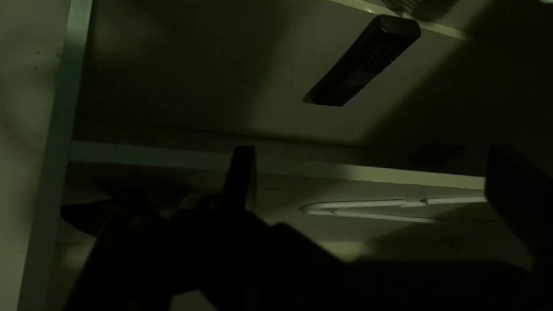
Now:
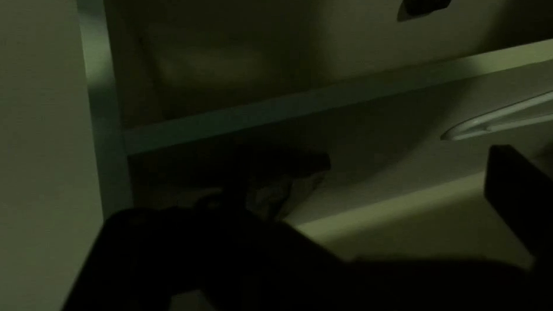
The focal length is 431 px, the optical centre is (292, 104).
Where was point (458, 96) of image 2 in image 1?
[316, 186]
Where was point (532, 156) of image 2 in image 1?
[368, 241]
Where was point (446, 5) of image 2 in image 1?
[340, 105]
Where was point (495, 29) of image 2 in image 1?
[374, 132]
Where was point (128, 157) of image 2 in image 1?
[69, 162]
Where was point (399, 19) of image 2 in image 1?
[304, 101]
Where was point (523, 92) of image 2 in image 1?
[362, 196]
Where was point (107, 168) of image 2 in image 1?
[51, 166]
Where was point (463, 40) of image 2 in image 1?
[348, 132]
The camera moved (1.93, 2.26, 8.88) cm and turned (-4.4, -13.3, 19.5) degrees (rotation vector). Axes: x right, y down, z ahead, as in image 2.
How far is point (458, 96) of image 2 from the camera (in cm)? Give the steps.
Same point in image 1: (316, 186)
Lens distortion: small
Without the rotation = (316, 186) rotated by (4.4, 13.3, -19.5) degrees = (439, 125)
Parallax in y = 125 − 96 = 29 px
Pixels from centre = 125 − 104 = 21 px
Depth = (focal length × move down − pixels from centre × move ahead) / parallax = (431 × 2.26 − 21 × 8.88) / 29 = (974.06 − 186.48) / 29 = 787.58 / 29 = 27.2 cm
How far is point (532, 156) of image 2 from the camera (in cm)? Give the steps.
Same point in image 1: (368, 241)
Lens distortion: small
Without the rotation = (368, 241) rotated by (4.4, 13.3, -19.5) degrees = (513, 163)
Parallax in x = 513 − 532 = -19 px
Pixels from centre = 513 − 292 = 221 px
Depth = (focal length × move right − pixels from centre × move ahead) / parallax = (431 × 1.93 − 221 × 8.88) / (-19) = (831.83 − 1962.48) / (-19) = -1130.65 / (-19) = 59.5 cm
